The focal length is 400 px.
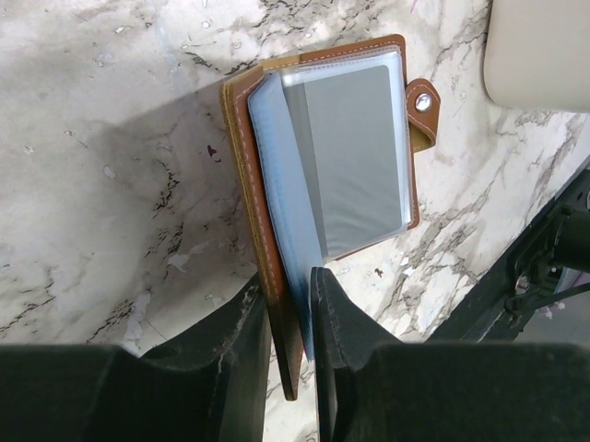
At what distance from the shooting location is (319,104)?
17.3 centimetres

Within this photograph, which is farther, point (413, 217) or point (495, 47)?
point (495, 47)

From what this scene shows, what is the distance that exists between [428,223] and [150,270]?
0.617 feet

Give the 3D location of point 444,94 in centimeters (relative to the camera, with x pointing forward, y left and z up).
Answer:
(25.0, -9.6, 8.1)

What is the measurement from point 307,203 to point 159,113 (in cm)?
6.6

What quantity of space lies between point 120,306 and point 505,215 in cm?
32.2

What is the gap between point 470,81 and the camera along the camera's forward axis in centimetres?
26.5

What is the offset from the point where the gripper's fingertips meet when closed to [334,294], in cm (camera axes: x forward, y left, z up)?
(-3.7, -1.1, 0.0)

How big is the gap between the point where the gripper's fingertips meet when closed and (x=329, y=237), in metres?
0.049

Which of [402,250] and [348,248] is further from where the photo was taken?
[402,250]

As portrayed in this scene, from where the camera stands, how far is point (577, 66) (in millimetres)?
221

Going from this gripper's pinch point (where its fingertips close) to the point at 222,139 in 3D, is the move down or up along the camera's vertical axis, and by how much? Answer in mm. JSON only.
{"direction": "up", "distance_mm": 54}

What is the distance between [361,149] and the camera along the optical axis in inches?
7.36

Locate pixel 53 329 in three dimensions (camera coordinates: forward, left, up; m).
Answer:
(0.141, 0.084, -0.038)

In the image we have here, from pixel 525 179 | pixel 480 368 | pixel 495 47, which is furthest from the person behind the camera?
pixel 525 179

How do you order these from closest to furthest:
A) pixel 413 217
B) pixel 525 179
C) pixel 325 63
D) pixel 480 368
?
1. pixel 480 368
2. pixel 325 63
3. pixel 413 217
4. pixel 525 179

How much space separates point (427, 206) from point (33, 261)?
221 mm

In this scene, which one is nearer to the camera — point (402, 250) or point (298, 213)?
point (298, 213)

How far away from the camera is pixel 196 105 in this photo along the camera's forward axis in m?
0.155

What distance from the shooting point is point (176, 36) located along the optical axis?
0.144m

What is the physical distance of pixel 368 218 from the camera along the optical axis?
0.200m

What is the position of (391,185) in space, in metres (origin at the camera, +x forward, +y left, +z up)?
(0.199, -0.049, 0.018)

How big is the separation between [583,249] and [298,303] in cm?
38.3

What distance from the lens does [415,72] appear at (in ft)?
0.747

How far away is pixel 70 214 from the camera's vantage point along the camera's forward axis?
0.448 ft

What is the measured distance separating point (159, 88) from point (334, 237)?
10.0cm

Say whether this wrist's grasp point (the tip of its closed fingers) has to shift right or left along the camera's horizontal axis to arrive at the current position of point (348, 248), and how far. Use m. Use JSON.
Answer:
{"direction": "right", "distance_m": 0.027}
